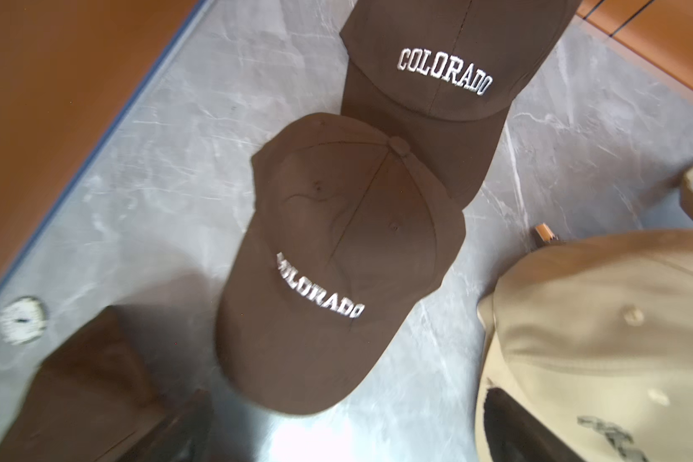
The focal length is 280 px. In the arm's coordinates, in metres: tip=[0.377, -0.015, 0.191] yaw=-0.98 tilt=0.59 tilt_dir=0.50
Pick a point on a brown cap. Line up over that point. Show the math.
Brown cap: pixel (354, 236)
Spot straight below the gripper: (340, 329)
Offset right in the picture ≈ 0.007 m
Offset up in the picture ≈ 0.064 m
Picture right, in the arm's axes = (cos(yaw), sin(yaw)) = (cos(-0.98), sin(-0.98)) = (0.557, -0.830)
Picture up, in the arm's axes = (-sin(yaw), cos(yaw)) = (0.830, 0.557)
Move = offset right × picture right + offset up × picture up = 0.007 × (0.557, -0.830) + 0.064 × (0.830, 0.557) = (0.057, 0.030) m
New position = tip + move = (0.377, -0.015) + (0.057, 0.030) = (0.434, 0.015) m
Length of the move = √(0.057² + 0.030²) = 0.064 m
Lined up before the move (within 0.02 m)? 0.064 ≥ 0.02, so no
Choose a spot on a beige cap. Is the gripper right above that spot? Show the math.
Beige cap: pixel (625, 318)
Spot straight below the gripper: (340, 329)
Offset right in the picture ≈ 0.175 m
Offset up in the picture ≈ 0.016 m
Picture right, in the arm's axes = (cos(yaw), sin(yaw)) = (cos(-0.98), sin(-0.98)) = (0.557, -0.830)
Picture up, in the arm's axes = (-sin(yaw), cos(yaw)) = (0.830, 0.557)
Move = offset right × picture right + offset up × picture up = 0.175 × (0.557, -0.830) + 0.016 × (0.830, 0.557) = (0.111, -0.136) m
New position = tip + move = (0.377, -0.015) + (0.111, -0.136) = (0.488, -0.151) m
Length of the move = √(0.111² + (-0.136)²) = 0.176 m
Lined up (within 0.02 m)? 0.176 ≥ 0.02, so no
